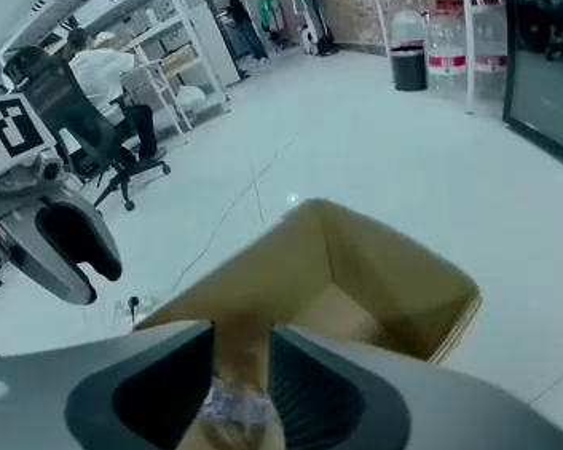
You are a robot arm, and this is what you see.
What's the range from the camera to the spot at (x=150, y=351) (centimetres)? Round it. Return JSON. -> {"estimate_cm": 7}
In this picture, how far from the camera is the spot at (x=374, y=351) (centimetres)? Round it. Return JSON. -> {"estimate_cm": 8}
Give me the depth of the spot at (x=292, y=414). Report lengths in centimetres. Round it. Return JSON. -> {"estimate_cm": 9}
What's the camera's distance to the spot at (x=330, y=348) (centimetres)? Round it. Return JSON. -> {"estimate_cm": 8}
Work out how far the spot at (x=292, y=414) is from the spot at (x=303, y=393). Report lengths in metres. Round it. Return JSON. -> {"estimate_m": 0.02}
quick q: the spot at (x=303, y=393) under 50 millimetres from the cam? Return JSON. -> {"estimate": false}
